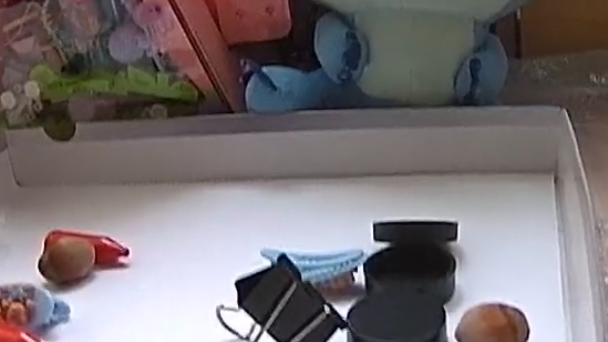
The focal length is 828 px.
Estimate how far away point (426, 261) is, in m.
0.305
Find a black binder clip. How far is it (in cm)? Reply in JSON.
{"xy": [288, 309], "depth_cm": 25.8}
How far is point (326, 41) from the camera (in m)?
0.403
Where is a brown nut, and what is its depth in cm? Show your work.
Location: (492, 332)
Opposite edges: (456, 336), (528, 336)
Size in the image = 528 − 456 = 72 px
True size ≈ 2.3 cm
Depth = focal length × true size / size in the image = 828 × 2.3 / 72 = 26.4 cm
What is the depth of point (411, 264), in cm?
30.4
